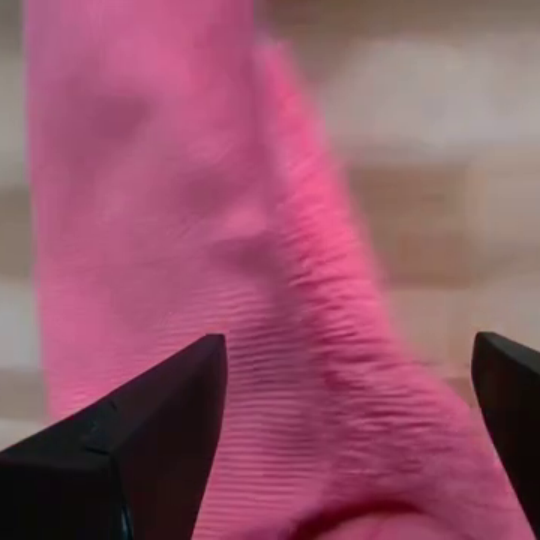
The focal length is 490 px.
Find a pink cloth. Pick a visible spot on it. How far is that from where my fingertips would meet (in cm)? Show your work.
Where the fingertips would meet: pixel (354, 355), depth ≈ 10.9 cm
Pink cloth: pixel (197, 231), depth ≈ 14.9 cm
Forward = object depth - fingertip depth = 14.9 - 10.9 = 4.0 cm
Right of the fingertips ≈ -4.4 cm
Down from the fingertips ≈ -3.1 cm
Straight-line distance = √(forward² + right² + down²) = √(4.0² + (-4.4)² + (-3.1)²) = 6.7 cm
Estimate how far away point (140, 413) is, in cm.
6.8
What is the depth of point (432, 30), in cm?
15.2
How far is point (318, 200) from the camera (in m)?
0.145
